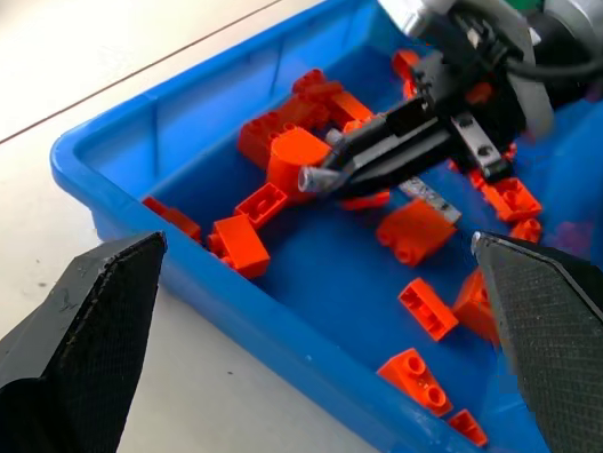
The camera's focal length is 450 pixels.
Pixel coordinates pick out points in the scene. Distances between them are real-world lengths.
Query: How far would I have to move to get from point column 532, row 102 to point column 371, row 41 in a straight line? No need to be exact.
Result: approximately 0.23 metres
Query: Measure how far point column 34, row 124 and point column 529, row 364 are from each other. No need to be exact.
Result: approximately 0.26 metres
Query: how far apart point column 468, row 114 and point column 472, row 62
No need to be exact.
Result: approximately 0.03 metres
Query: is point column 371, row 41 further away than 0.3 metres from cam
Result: yes
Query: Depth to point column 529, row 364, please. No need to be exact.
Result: approximately 0.08 metres
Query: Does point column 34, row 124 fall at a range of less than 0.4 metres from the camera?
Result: yes
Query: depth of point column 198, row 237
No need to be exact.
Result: approximately 0.22 metres
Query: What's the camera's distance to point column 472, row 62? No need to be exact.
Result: approximately 0.20 metres
